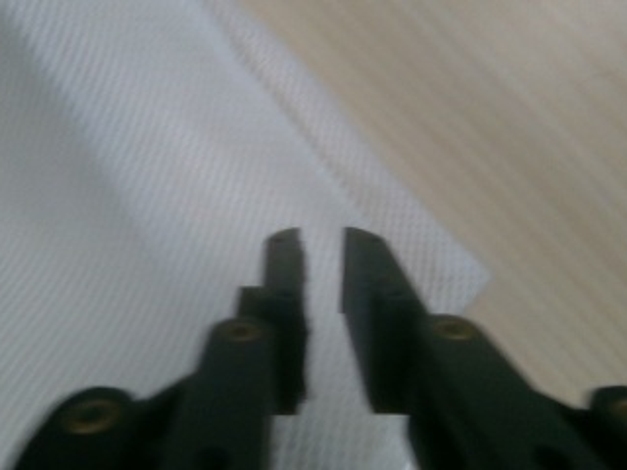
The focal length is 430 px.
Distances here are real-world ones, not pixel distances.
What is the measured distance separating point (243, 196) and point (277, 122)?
37 mm

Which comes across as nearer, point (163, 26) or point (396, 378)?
point (396, 378)

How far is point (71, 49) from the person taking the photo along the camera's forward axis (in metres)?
0.181

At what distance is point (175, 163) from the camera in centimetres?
18.4

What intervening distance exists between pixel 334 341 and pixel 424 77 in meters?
0.126

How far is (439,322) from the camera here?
0.074 m

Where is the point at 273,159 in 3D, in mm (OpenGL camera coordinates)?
(-18, 34, -189)

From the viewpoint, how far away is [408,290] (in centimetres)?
8.0

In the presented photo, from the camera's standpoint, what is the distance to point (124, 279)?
0.177 metres

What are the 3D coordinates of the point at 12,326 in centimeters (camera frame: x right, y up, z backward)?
(-12.7, -3.9, -17.0)

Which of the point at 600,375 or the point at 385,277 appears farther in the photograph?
the point at 600,375

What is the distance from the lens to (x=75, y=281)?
17.6 centimetres

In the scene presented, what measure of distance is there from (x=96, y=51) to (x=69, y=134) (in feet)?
0.129

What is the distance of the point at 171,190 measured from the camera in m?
0.182

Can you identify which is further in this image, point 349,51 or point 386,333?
point 349,51

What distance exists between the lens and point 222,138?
188 mm

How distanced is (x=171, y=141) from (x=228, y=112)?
0.029 metres

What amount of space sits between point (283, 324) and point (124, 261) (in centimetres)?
12.6

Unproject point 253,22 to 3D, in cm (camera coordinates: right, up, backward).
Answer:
(-2.8, 9.8, -19.5)

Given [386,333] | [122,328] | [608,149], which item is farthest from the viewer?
[608,149]

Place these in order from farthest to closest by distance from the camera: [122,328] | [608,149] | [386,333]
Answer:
[608,149]
[122,328]
[386,333]

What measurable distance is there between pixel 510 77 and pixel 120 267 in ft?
0.643

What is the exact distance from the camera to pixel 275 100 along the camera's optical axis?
0.629 ft
